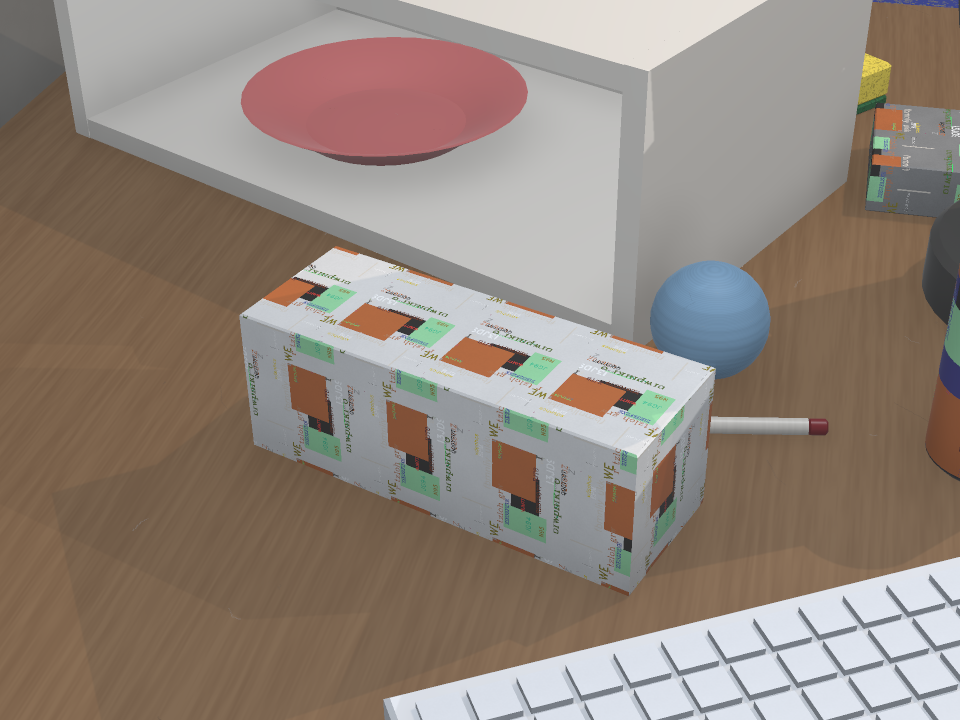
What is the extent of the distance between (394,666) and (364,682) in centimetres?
1.4

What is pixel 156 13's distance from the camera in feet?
3.173

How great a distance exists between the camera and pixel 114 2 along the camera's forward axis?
937 mm

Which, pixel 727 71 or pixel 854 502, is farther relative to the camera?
pixel 727 71

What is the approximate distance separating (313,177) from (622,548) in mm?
373

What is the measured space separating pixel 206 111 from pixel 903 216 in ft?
1.416

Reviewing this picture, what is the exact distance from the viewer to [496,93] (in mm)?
943

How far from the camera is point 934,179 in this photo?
0.850 meters

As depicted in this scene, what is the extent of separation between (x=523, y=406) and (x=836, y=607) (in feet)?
0.465

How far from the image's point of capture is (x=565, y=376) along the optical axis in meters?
0.611

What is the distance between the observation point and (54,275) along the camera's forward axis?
819 mm

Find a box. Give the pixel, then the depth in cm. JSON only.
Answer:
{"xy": [482, 413], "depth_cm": 60.1}

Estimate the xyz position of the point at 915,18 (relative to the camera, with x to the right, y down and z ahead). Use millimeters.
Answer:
(319, -250, 1113)

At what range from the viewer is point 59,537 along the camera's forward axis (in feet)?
2.101

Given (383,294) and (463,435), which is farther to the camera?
(383,294)

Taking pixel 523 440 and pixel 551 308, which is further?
pixel 551 308

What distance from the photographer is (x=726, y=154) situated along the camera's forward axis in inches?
29.82

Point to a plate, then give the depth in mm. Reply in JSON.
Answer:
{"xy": [384, 99], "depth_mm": 962}

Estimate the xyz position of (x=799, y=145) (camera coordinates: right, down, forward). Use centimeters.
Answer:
(17.4, -11.7, 82.7)
